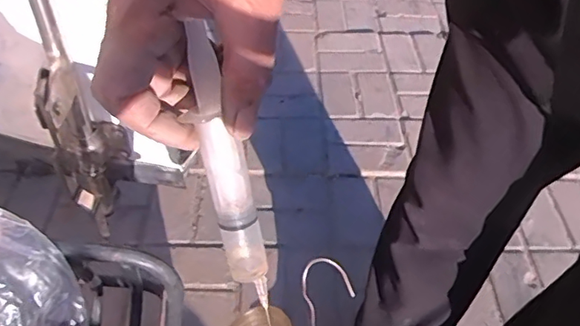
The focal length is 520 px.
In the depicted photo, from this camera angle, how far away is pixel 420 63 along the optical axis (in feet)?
5.314

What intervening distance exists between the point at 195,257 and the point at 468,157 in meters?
0.675

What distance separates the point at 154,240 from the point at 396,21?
1.159 m

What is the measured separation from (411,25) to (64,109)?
138.9 centimetres

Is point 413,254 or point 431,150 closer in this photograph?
point 431,150

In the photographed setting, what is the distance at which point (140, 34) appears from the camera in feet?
0.677

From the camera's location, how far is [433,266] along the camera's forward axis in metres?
0.686

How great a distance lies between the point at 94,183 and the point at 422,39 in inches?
47.92

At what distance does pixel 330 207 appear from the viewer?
3.931 ft

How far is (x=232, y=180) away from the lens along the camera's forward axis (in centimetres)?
25.6

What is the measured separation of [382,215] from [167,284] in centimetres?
86.7

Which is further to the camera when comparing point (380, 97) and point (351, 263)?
point (380, 97)

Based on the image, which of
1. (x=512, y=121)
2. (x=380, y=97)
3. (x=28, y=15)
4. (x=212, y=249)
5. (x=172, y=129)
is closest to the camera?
(x=172, y=129)

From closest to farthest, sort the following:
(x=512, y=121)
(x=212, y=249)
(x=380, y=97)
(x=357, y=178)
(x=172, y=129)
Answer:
(x=172, y=129) → (x=512, y=121) → (x=212, y=249) → (x=357, y=178) → (x=380, y=97)

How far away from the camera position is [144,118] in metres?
0.226

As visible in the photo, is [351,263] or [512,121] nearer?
[512,121]

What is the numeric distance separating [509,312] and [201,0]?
1.024 metres

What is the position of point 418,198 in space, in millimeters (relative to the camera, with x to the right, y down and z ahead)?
(148, 41, 606)

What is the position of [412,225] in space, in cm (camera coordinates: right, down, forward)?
(14.7, 7.5, 62.7)

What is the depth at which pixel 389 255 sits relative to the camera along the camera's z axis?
2.273 feet

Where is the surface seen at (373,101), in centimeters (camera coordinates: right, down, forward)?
(23.9, -17.7, 151.3)

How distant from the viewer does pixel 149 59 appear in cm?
21.9

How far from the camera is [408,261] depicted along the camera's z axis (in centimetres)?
69.1
